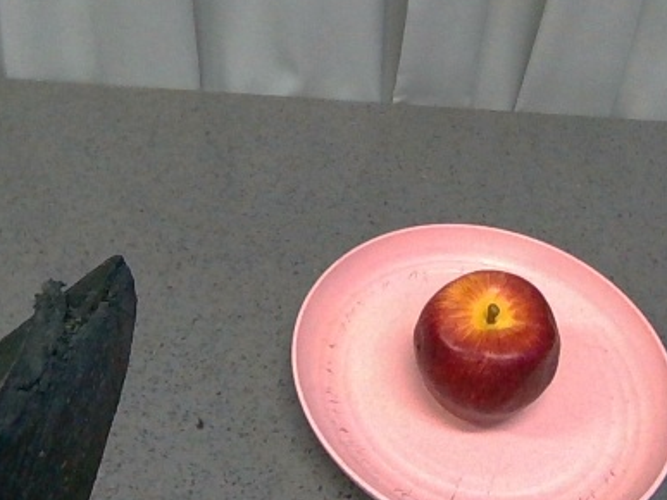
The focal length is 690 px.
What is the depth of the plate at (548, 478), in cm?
38.4
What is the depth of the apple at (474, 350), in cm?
37.6
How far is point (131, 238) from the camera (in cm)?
52.1
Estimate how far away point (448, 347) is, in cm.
36.4
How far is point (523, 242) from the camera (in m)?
0.495
